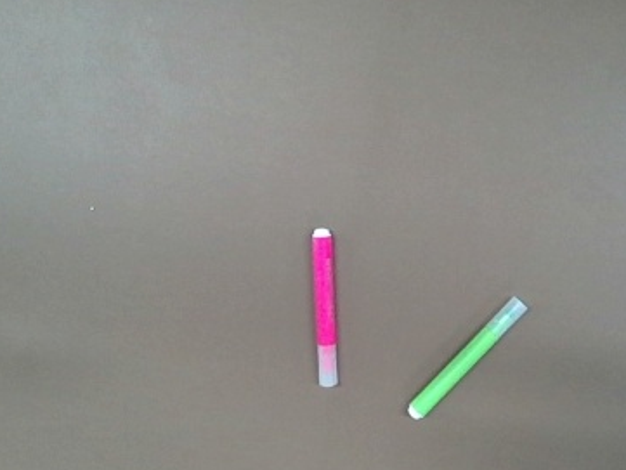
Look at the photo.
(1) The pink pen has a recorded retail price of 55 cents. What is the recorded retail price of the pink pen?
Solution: The recorded retail price of the pink pen is 55 cents.
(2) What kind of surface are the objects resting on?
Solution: A plain, grey-brown flat surface
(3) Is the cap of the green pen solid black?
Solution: No, the cap of the green pen is translucent and whitish.
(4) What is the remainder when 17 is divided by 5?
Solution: The remainder is 2
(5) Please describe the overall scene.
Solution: Two felt-tip style pens, one bright pink and one lime green, lie apart from each other on a plain grey-brown surface. Each has a translucent cap at one end and a white plug at the other. The rest of the surface is almost entirely empty.
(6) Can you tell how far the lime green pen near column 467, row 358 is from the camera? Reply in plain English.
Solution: 21.6 in or so.
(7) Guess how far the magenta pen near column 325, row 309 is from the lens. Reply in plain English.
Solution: The camera is 22.0 in from the magenta pen near column 325, row 309.
